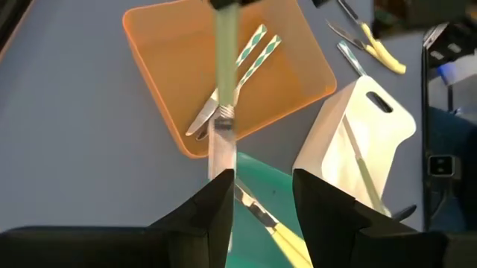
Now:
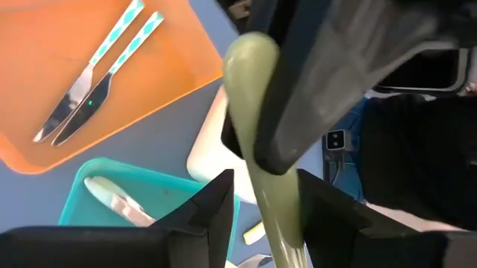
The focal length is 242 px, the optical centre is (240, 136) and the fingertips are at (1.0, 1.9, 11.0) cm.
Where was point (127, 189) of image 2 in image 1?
[247, 184]
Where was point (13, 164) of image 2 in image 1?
[182, 149]
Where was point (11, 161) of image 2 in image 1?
[180, 146]
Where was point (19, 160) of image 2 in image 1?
[182, 147]
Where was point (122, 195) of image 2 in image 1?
[244, 188]
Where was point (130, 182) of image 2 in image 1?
[251, 178]
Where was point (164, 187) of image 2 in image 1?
[274, 186]
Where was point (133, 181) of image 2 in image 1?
[253, 177]
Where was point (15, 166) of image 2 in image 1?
[183, 150]
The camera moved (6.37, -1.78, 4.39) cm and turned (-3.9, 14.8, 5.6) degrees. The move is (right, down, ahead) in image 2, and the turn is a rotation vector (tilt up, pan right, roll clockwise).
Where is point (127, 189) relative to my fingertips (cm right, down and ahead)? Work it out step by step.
Same point in image 1: (247, 184)
Lens distortion: small
Corrected for the turn = (247, 184) rotated by (3.9, -14.8, -5.6) degrees = (188, 170)
Shift in x = 188 - 127 = 61 px
Pixels from centre = 188 - 240 = -52 px
Depth = (focal length * move right - pixels from centre * move ahead) / shift = (242 * 6.37 - (-52) * 4.39) / 61 = (1541.54 - (-228.28)) / 61 = 1769.82 / 61 = 29.0 cm
Right of the camera ≈ -13.7 cm
Down from the camera ≈ 6.4 cm
From the fingertips = (right, down, depth) - fingertips = (-13.7, 6.4, 29.0) - (1.0, 1.9, 11.0) = (-14.7, 4.5, 18.0) cm
Between the fingers? no
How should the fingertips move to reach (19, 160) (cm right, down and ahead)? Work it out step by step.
Same point in image 1: (182, 147)
Lens distortion: small
Corrected for the turn = (182, 147) rotated by (3.9, -14.8, -5.6) degrees = (111, 140)
Shift in x = 111 - 19 = 92 px
Pixels from centre = 111 - 240 = -129 px
Depth = (focal length * move right - pixels from centre * move ahead) / shift = (242 * 6.37 - (-129) * 4.39) / 92 = (1541.54 - (-566.31)) / 92 = 2107.85 / 92 = 22.9 cm
Right of the camera ≈ -21.2 cm
Down from the camera ≈ 2.3 cm
From the fingertips = (right, down, depth) - fingertips = (-21.2, 2.3, 22.9) - (1.0, 1.9, 11.0) = (-22.2, 0.4, 11.9) cm
Between the fingers? no
